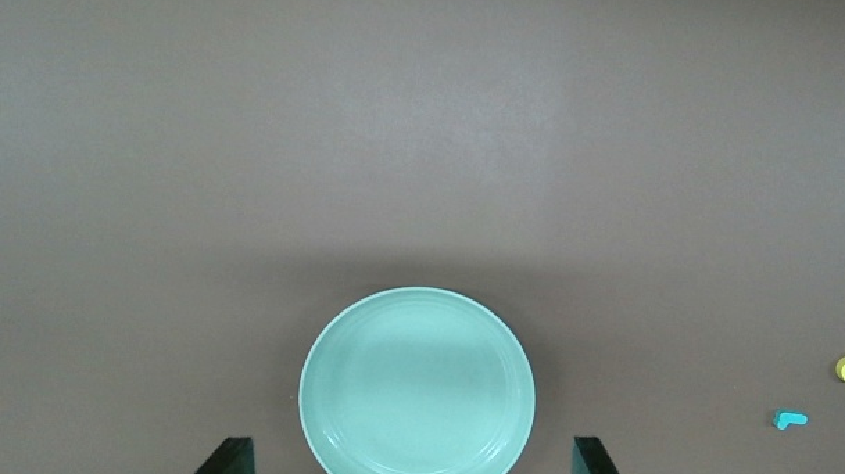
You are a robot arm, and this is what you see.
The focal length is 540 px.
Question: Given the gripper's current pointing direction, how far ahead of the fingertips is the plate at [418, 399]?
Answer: About 11.8in.

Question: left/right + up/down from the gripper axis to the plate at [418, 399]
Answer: Left 0.7in; down 3.9in.

